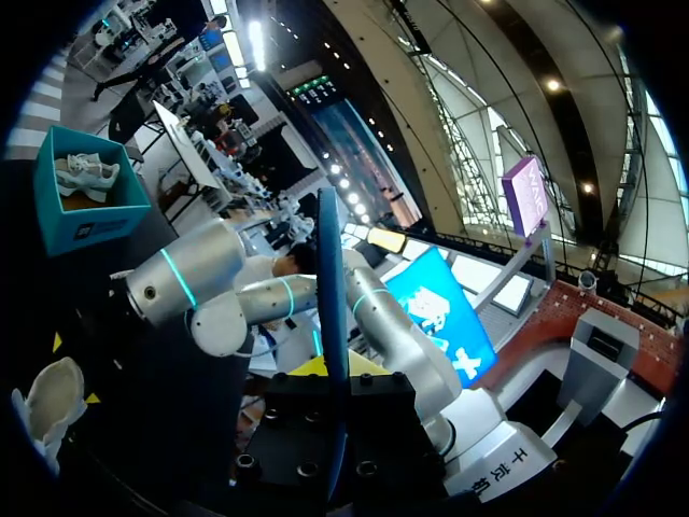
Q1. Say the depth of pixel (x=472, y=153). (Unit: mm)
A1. around 4792 mm

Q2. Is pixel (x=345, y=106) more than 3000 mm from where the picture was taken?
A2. yes

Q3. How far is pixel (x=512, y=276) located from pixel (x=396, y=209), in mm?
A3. around 4980 mm

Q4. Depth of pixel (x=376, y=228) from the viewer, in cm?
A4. around 601.9 cm

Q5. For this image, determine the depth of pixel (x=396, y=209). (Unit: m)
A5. around 6.381 m

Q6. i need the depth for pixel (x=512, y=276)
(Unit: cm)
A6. around 169.8 cm

